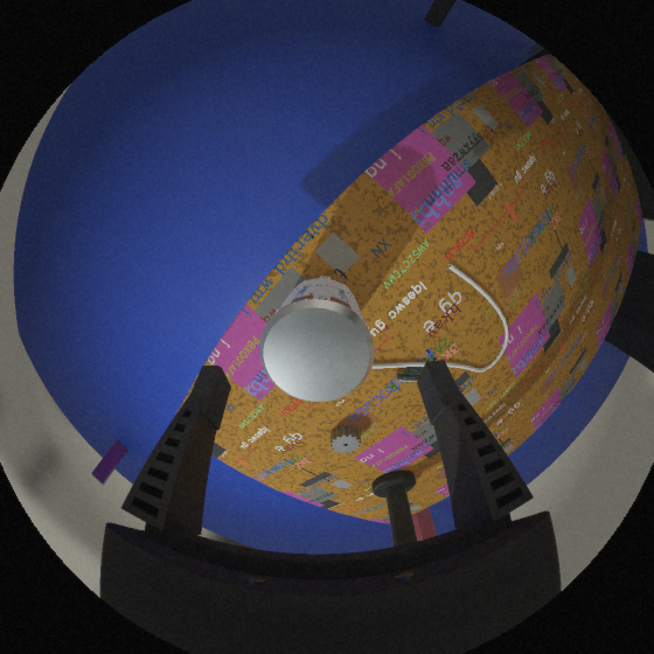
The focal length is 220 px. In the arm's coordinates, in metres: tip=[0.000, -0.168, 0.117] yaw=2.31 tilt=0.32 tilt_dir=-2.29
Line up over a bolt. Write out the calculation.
Bolt: pixel (406, 377)
Spot straight below the gripper: (325, 345)
Gap right in the image ≈ 0.096 m
Gap up in the image ≈ -0.093 m
Image right, in the arm's axes = (cos(yaw), sin(yaw)) = (cos(2.31), sin(2.31)) = (-0.674, 0.739)
Image up, in the arm's axes = (-sin(yaw), cos(yaw)) = (-0.739, -0.674)
Move = gap right * image right + gap up * image up = 0.096 * (-0.674, 0.739) + (-0.093) * (-0.739, -0.674) = (0.004, 0.134) m
Target = tip + move = (0.000, -0.168) + (0.004, 0.134) = (0.004, -0.034) m
Length of the move = sqrt(0.004^2 + 0.134^2) = 0.134 m
Lined up already (within 0.02 m)? 0.134 >= 0.02, so no
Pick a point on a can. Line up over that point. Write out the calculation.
Can: pixel (318, 342)
Spot straight below the gripper: (325, 345)
Gap right in the image ≈ -0.004 m
Gap up in the image ≈ 0.002 m
Image right, in the arm's axes = (cos(yaw), sin(yaw)) = (cos(2.31), sin(2.31)) = (-0.674, 0.739)
Image up, in the arm's axes = (-sin(yaw), cos(yaw)) = (-0.739, -0.674)
Move = gap right * image right + gap up * image up = -0.004 * (-0.674, 0.739) + 0.002 * (-0.739, -0.674) = (0.001, -0.004) m
Target = tip + move = (0.000, -0.168) + (0.001, -0.004) = (0.001, -0.172) m
Length of the move = sqrt(0.001^2 + (-0.004)^2) = 0.004 m
Lined up already (within 0.02 m)? 0.004 < 0.02, so yes
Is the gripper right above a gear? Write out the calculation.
Gear: pixel (345, 438)
Spot straight below the gripper: (325, 345)
Gap right in the image ≈ 0.022 m
Gap up in the image ≈ -0.187 m
Image right, in the arm's axes = (cos(yaw), sin(yaw)) = (cos(2.31), sin(2.31)) = (-0.674, 0.739)
Image up, in the arm's axes = (-sin(yaw), cos(yaw)) = (-0.739, -0.674)
Move = gap right * image right + gap up * image up = 0.022 * (-0.674, 0.739) + (-0.187) * (-0.739, -0.674) = (0.123, 0.142) m
Target = tip + move = (0.000, -0.168) + (0.123, 0.142) = (0.123, -0.026) m
Length of the move = sqrt(0.123^2 + 0.142^2) = 0.188 m
Lined up (within 0.02 m)? 0.188 >= 0.02, so no
